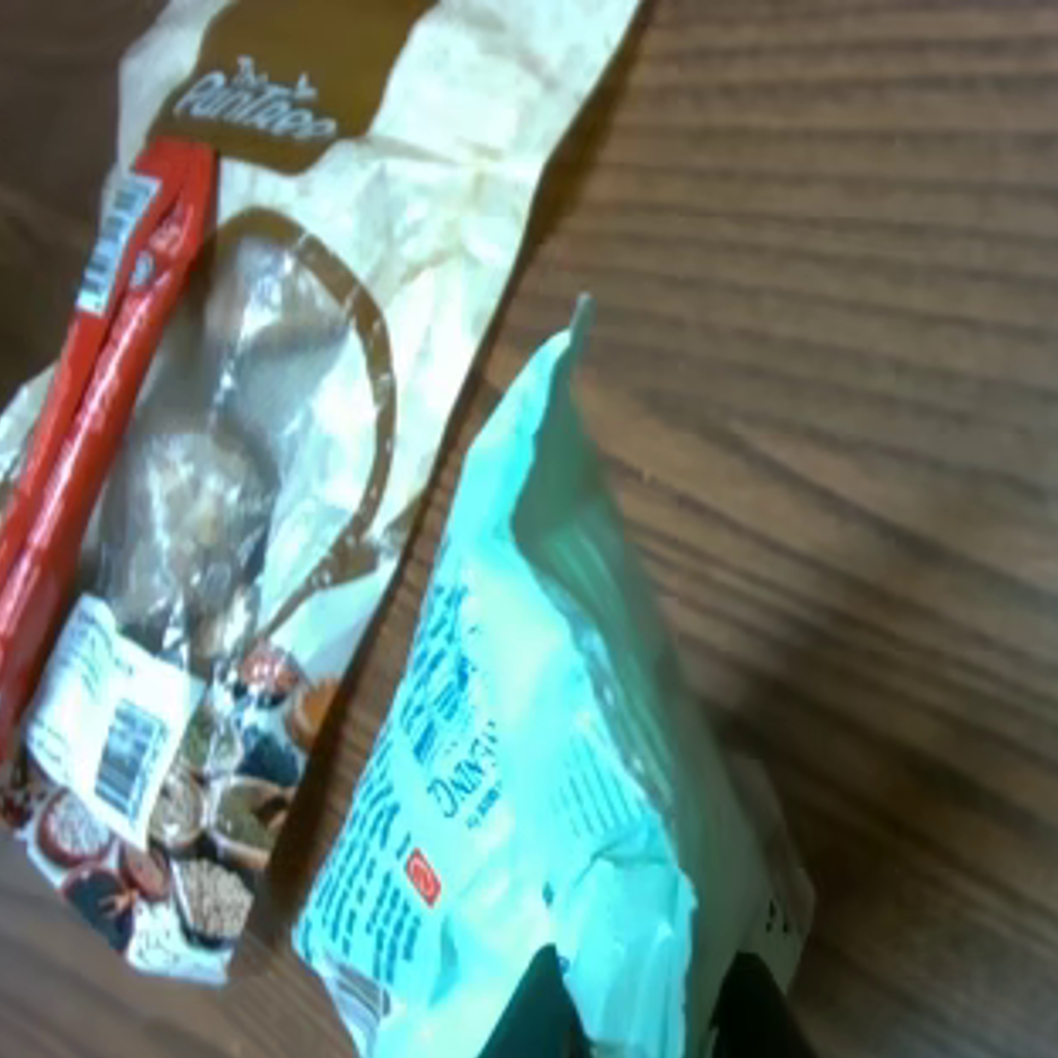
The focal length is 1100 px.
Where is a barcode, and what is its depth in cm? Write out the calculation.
Location: (140, 730)
Endpoints: (110, 804), (145, 708)
Apparent span = √((145 - 110)² + (804 - 708)²) = 102 px
Physical span ≈ 2.3 cm
Distance = focal length × physical span / apparent span = 1100 × 2.3 / 102 = 24.8 cm
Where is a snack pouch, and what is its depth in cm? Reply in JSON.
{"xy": [374, 116], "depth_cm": 21.9}
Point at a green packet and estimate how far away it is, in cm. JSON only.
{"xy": [561, 825], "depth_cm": 9.2}
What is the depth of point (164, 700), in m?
0.227
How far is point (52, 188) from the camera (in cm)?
32.2
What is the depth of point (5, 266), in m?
0.332
